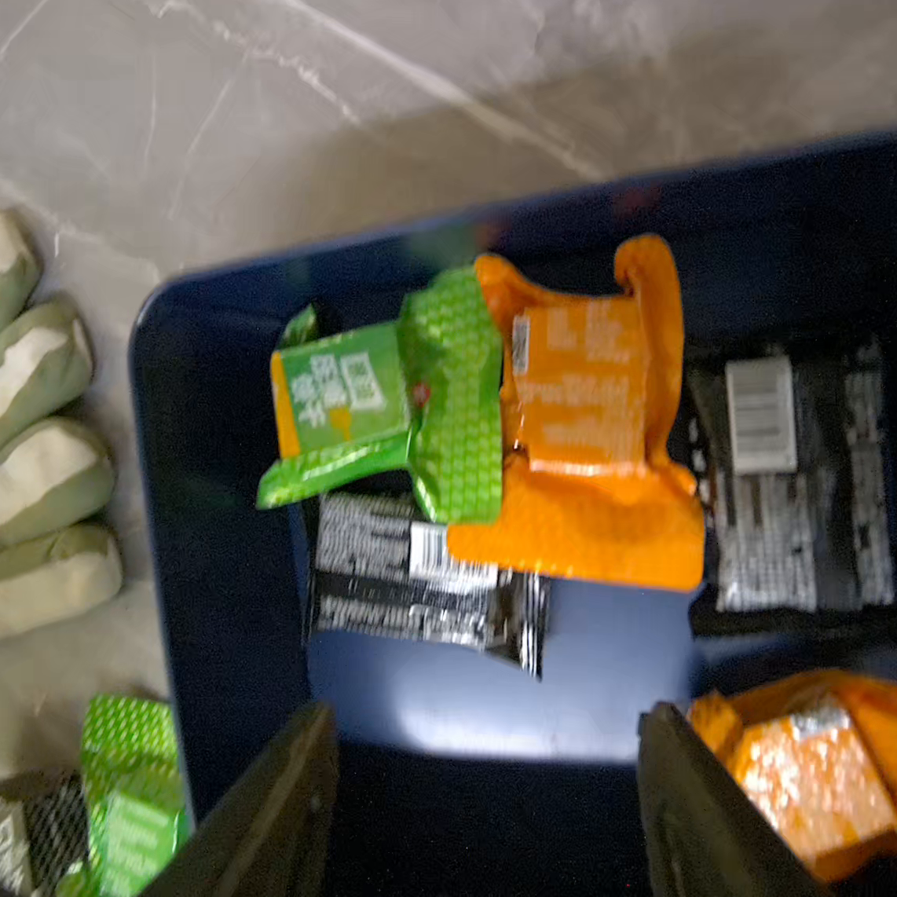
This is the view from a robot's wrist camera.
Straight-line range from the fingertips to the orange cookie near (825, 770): 100 millimeters.
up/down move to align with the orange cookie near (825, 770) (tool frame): 43 millimeters down.
